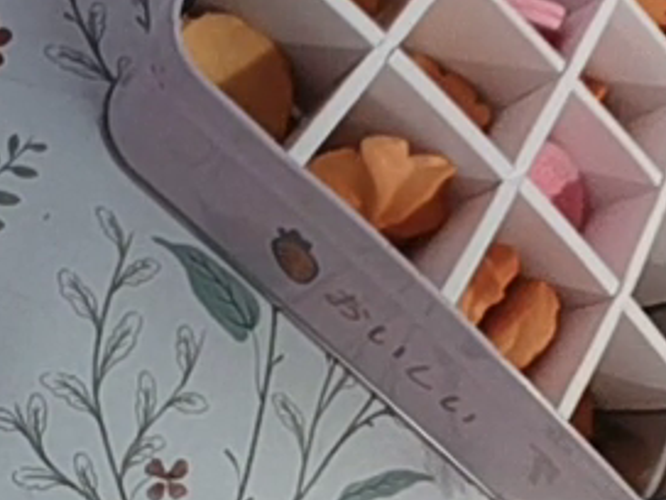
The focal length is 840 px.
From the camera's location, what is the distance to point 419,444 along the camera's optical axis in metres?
0.237

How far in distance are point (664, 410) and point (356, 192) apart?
11.8 centimetres

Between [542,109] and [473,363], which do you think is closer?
[473,363]

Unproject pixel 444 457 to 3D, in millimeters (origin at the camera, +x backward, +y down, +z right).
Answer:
(-239, 60, 34)

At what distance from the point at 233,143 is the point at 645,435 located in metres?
0.151

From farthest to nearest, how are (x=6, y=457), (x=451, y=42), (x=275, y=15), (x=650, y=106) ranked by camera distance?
(x=650, y=106), (x=451, y=42), (x=275, y=15), (x=6, y=457)

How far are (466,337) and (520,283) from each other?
43 millimetres

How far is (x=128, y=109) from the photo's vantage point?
19.8cm

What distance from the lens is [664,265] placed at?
26.0 centimetres

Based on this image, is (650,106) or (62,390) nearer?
(62,390)

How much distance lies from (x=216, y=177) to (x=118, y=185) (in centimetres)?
3.3

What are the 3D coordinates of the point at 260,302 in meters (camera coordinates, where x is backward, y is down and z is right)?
(-0.222, 0.014, -0.019)

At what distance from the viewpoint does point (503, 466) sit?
0.224 m

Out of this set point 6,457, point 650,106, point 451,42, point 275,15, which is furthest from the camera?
point 650,106

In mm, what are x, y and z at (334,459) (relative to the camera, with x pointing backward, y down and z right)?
(-222, 57, 1)

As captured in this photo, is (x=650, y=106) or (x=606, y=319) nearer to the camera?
(x=606, y=319)

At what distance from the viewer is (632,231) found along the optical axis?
9.13 inches

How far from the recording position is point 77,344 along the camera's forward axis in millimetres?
196

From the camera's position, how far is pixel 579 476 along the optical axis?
0.203 m

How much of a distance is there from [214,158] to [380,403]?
0.290 feet

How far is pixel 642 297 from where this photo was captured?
0.902ft

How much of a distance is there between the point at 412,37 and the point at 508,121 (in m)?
0.039

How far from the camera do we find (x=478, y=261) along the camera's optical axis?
0.196 meters
